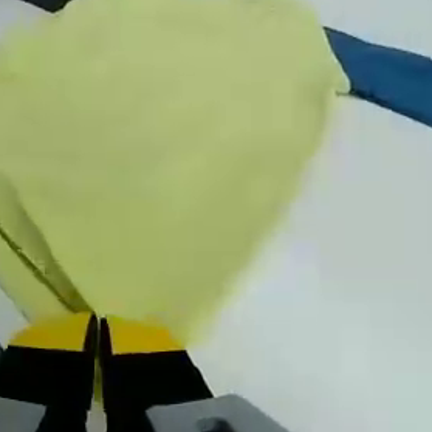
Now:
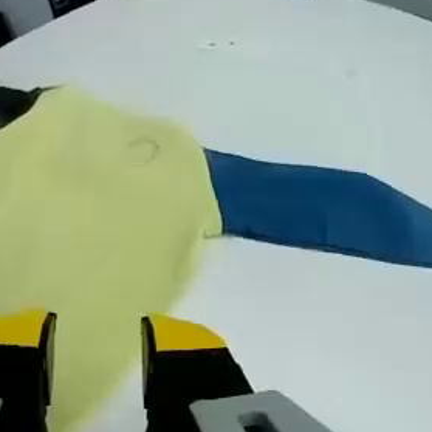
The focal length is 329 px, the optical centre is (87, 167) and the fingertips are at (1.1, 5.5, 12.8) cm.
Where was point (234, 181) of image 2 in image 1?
[353, 52]
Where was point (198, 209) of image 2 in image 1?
[323, 68]
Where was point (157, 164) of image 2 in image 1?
[273, 23]
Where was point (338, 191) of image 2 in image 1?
out of view
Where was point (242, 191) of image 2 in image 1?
[362, 61]
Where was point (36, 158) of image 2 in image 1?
[134, 15]
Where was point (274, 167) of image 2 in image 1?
[384, 50]
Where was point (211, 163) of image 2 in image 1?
[328, 33]
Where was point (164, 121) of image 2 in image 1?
out of view
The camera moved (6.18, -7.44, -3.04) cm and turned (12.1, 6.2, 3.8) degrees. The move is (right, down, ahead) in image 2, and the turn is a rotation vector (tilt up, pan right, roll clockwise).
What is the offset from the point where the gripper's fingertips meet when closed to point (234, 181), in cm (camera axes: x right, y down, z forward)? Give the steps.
Same point in image 1: (353, 52)
Lens distortion: too large to triangulate
Estimated depth ≈ 25.7 cm
Right of the camera ≈ 12.4 cm
Down from the camera ≈ 1.2 cm
From the fingertips = (right, down, depth) - fingertips = (12.4, 1.2, 25.7) - (1.1, 5.5, 12.8) = (11.3, -4.3, 12.9) cm
Would closing now pinch that exact spot? no
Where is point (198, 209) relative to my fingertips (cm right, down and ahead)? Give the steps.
Same point in image 1: (323, 68)
Lens distortion: too large to triangulate
Estimated depth ≈ 24.8 cm
Right of the camera ≈ 8.8 cm
Down from the camera ≈ 3.4 cm
From the fingertips = (right, down, depth) - fingertips = (8.8, 3.4, 24.8) - (1.1, 5.5, 12.8) = (7.7, -2.1, 12.0) cm
Would closing now pinch that exact spot? no
